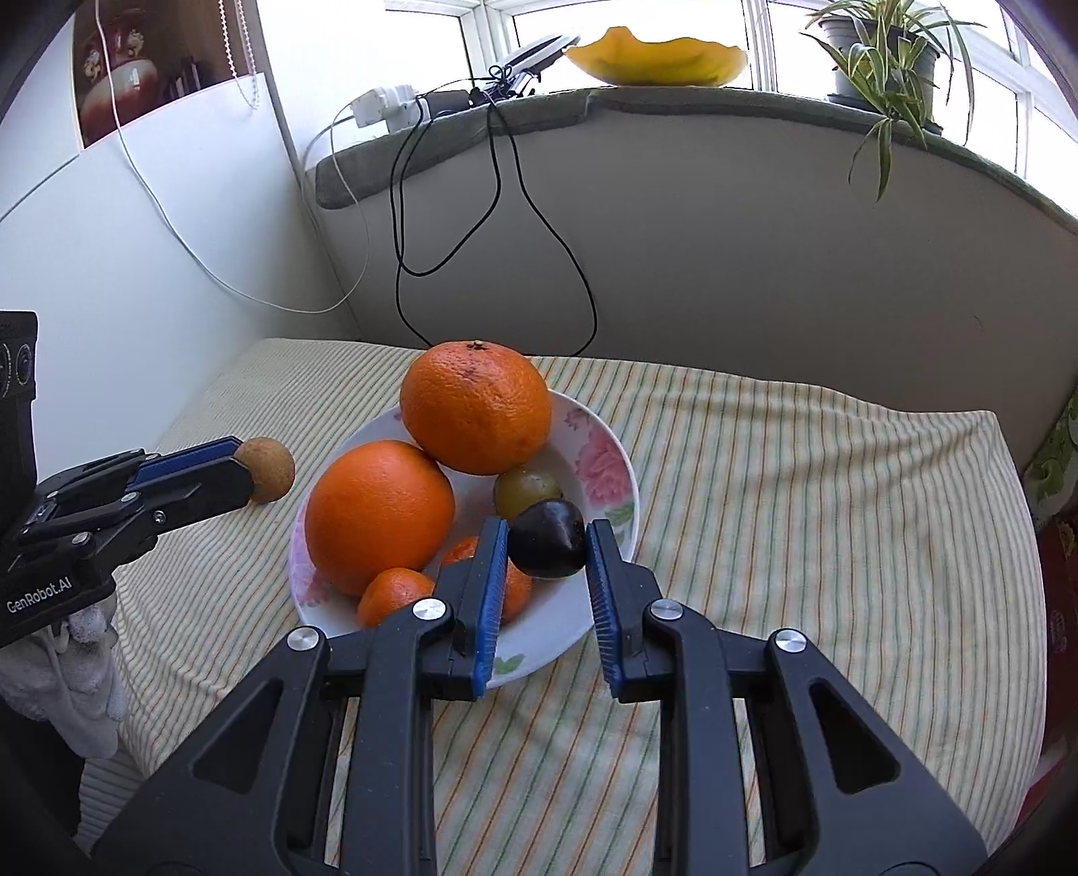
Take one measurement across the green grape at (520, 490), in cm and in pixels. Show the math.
Physical size ≈ 3.1 cm
Endpoints: (494, 503), (553, 475)
Apparent size = sqrt((553 - 494)^2 + (503 - 475)^2) = 65 px
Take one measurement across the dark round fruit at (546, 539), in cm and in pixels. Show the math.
Physical size ≈ 2.3 cm
Endpoints: (545, 500), (547, 577)
Apparent size = sqrt((547 - 545)^2 + (577 - 500)^2) = 77 px
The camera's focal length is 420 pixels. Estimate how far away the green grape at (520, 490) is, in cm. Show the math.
Depth = focal length * physical size / apparent size = 420 * 3.1 / 65 = 20.0 cm
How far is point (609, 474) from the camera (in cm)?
19.0
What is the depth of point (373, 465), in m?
0.164
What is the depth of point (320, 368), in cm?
37.0
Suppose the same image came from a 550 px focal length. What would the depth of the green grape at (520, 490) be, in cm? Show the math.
Depth = focal length * physical size / apparent size = 550 * 3.1 / 65 = 26.2 cm
